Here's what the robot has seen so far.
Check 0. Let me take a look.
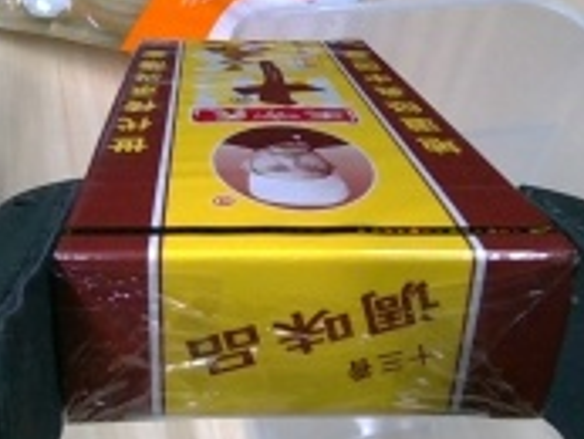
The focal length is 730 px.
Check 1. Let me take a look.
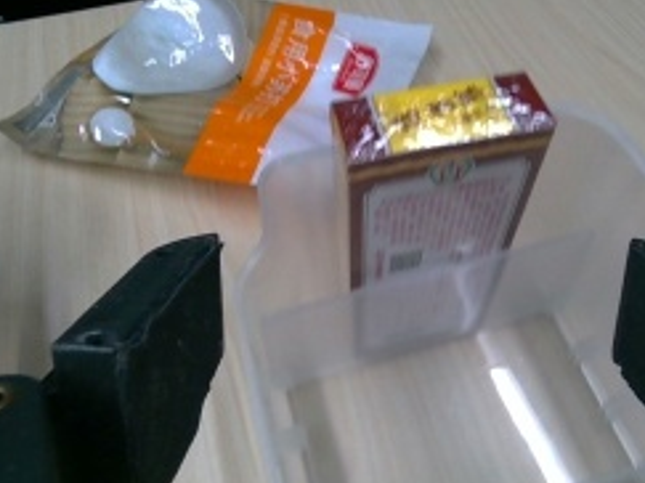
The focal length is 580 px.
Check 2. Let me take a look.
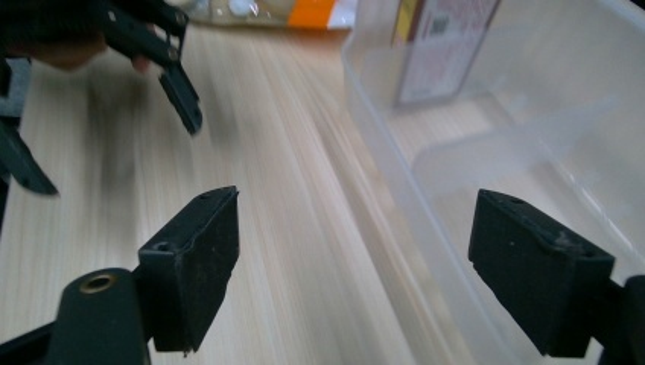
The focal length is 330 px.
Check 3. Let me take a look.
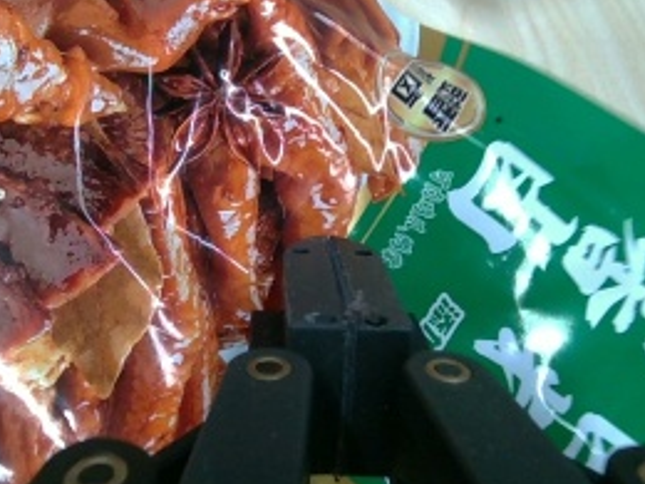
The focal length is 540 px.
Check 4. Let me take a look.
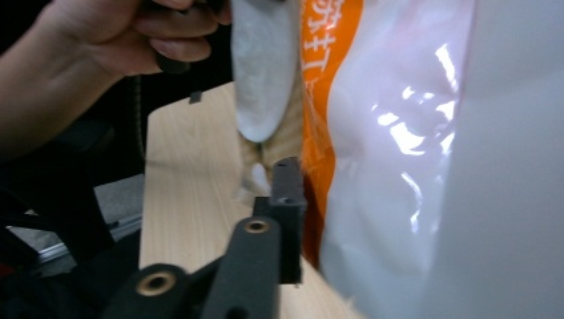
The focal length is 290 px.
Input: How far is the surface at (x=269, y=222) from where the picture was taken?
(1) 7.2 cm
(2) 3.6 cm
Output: (1)
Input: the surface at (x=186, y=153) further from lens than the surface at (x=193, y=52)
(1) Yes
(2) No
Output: (1)
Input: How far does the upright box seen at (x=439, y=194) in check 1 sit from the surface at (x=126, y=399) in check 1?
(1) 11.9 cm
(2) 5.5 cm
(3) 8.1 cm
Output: (1)
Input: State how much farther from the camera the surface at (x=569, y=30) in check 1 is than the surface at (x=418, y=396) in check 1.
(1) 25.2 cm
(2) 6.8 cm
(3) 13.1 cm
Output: (3)
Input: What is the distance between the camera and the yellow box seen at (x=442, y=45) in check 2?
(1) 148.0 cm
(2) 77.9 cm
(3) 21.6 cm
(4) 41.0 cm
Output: (3)
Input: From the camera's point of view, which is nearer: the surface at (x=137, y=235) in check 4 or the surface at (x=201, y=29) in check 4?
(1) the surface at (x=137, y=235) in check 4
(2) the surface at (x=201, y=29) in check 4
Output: (2)
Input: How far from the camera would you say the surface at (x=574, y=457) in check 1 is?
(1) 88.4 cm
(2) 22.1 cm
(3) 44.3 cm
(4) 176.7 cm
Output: (2)
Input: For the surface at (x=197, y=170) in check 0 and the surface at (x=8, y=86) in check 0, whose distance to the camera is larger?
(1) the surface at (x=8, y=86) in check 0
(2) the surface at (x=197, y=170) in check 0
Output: (1)
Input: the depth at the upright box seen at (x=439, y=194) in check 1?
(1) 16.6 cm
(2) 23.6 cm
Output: (1)
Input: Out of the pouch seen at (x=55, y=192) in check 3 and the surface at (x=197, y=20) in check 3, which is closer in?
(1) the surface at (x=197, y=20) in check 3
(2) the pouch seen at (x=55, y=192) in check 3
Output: (2)
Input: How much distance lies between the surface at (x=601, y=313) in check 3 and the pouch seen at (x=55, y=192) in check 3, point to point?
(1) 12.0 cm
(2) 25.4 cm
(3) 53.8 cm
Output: (1)
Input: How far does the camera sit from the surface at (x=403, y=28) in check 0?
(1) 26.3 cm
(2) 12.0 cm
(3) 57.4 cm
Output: (1)
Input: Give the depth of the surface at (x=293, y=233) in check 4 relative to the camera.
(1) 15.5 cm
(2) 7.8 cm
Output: (2)
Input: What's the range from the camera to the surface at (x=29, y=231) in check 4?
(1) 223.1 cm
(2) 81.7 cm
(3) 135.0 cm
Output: (3)
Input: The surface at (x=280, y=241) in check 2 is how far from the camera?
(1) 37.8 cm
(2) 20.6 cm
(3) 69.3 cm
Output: (2)
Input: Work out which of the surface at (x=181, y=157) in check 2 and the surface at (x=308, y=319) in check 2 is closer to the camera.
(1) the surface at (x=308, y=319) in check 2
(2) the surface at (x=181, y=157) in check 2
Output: (1)
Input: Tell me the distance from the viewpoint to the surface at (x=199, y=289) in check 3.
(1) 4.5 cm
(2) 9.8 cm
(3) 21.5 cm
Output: (2)
